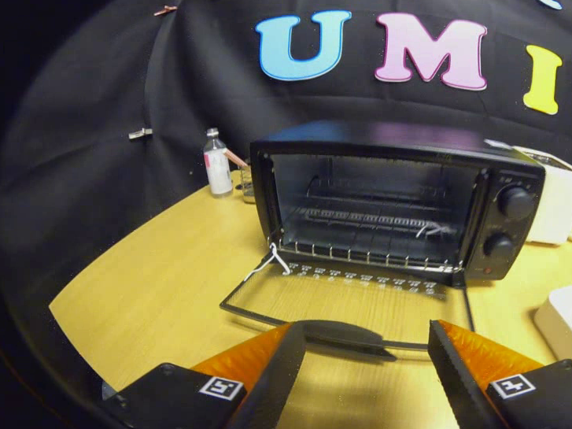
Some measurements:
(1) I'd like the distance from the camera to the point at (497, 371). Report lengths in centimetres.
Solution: About 5.6 centimetres
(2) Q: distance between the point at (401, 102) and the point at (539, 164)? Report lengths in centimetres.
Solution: About 59.4 centimetres
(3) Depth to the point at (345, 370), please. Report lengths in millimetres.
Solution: About 196 millimetres
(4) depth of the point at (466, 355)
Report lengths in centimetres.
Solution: About 7.6 centimetres
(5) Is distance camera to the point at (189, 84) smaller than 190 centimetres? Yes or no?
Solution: Yes
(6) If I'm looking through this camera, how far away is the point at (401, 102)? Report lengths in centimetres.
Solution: About 64.8 centimetres
